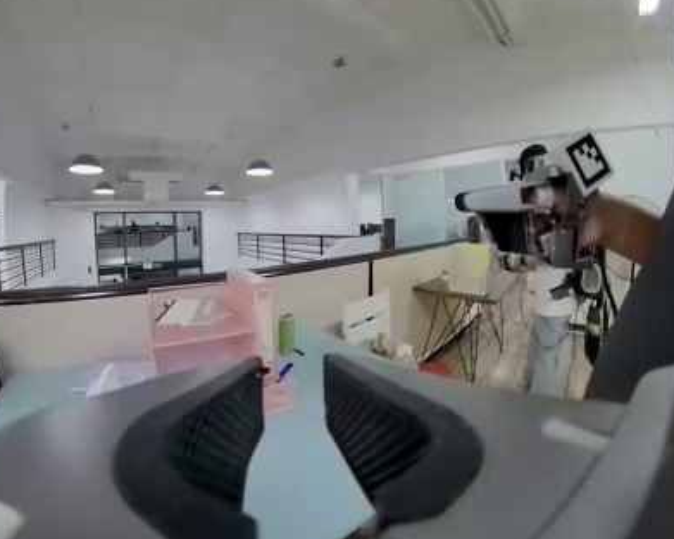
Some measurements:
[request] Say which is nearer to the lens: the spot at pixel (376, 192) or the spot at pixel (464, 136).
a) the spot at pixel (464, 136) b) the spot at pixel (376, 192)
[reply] a
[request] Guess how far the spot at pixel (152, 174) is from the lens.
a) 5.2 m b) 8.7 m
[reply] a
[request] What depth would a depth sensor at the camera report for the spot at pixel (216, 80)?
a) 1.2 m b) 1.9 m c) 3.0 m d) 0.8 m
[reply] c
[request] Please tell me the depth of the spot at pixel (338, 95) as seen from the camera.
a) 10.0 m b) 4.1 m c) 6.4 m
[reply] b
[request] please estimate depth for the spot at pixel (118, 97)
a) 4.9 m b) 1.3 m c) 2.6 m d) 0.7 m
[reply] c
